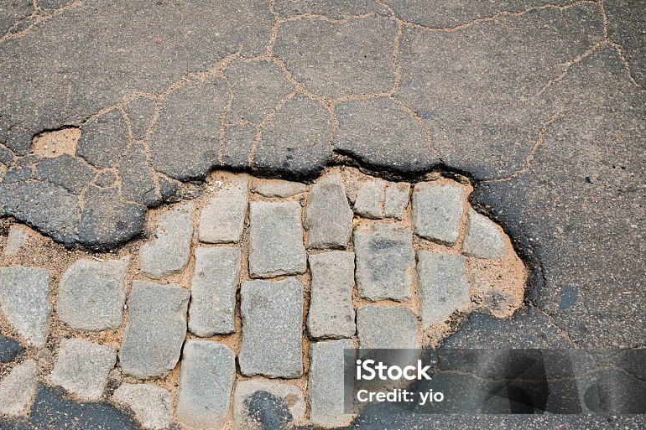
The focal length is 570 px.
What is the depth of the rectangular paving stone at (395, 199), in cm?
301.4
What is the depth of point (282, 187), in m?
3.061
